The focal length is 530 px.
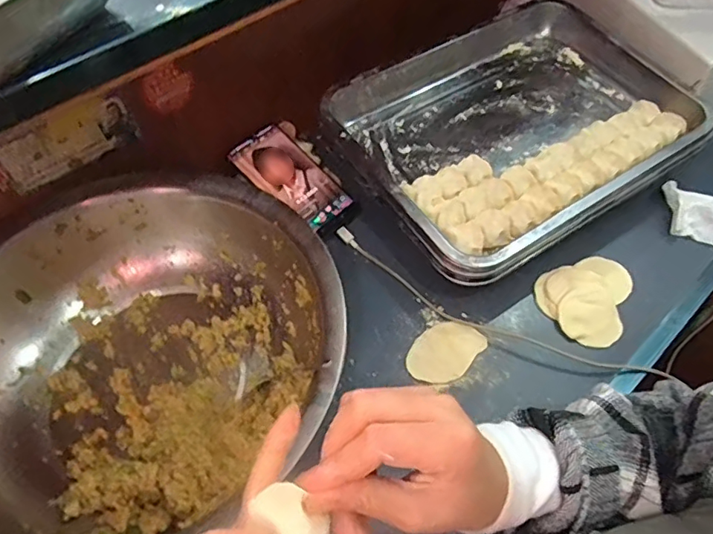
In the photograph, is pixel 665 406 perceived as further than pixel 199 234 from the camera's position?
No

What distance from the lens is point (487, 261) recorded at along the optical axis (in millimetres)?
483

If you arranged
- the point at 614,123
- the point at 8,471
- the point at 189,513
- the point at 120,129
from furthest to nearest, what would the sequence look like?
the point at 614,123 → the point at 120,129 → the point at 8,471 → the point at 189,513

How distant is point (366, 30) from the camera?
0.716 m

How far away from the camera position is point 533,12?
0.696 meters

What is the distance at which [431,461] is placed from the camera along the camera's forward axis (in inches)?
9.71

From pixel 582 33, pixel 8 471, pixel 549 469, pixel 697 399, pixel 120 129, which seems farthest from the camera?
pixel 582 33

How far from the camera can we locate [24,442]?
0.467 metres

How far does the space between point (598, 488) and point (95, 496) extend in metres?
0.374

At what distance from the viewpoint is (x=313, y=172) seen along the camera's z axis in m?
0.609

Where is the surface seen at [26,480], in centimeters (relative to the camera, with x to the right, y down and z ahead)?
(-26.6, 17.3, 44.4)

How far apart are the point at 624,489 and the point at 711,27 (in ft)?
1.894

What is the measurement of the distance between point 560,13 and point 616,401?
0.560 m

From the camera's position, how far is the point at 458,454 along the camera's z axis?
0.249 m

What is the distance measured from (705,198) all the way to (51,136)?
0.667 m

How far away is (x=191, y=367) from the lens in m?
0.507

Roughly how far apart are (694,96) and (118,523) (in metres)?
0.724

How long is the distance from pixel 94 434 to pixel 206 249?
196 mm

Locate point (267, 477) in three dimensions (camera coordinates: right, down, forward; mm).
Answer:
(-43, 103, 262)

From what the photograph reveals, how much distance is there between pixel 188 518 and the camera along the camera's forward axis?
39.5 cm

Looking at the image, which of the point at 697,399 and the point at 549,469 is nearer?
the point at 549,469

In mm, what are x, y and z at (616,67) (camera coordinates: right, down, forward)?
(333, -256, 658)
